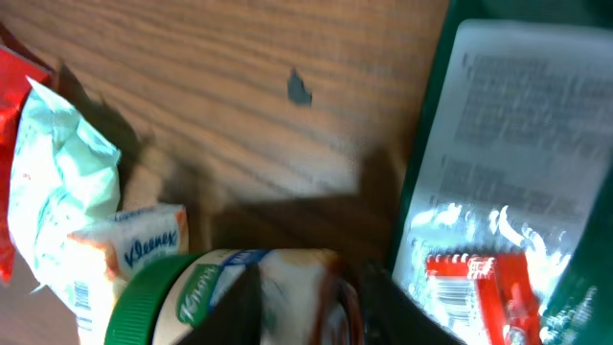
If you faced the camera, which of your ears, right or left, would be farther from the snack bag at (17, 67)?
Answer: Left
Which direction, left or right, in the camera's frame, would you tell someone to slide the gripper so it sits level with the green lid side to side?
Answer: Left
From the camera's view, which side of the gripper is the green lid not on, left or right?
Answer: Right
